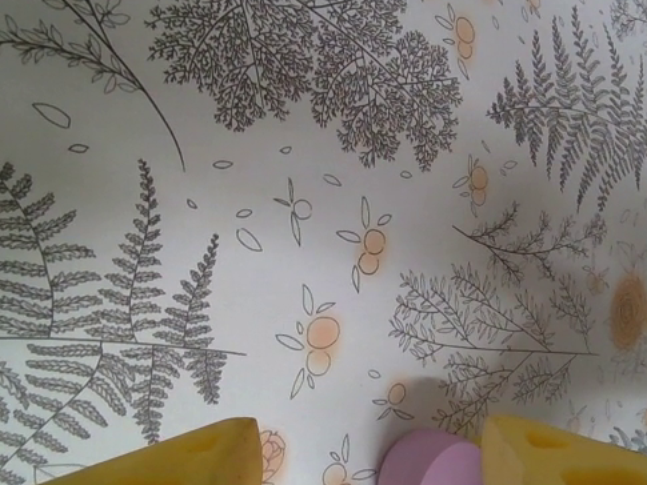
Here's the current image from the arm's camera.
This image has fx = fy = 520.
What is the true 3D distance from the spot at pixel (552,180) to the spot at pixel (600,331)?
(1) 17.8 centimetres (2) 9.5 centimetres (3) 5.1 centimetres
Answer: 2
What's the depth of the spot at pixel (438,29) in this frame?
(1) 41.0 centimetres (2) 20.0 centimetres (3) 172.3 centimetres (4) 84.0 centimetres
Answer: 2
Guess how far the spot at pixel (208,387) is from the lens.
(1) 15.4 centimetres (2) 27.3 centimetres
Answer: 1
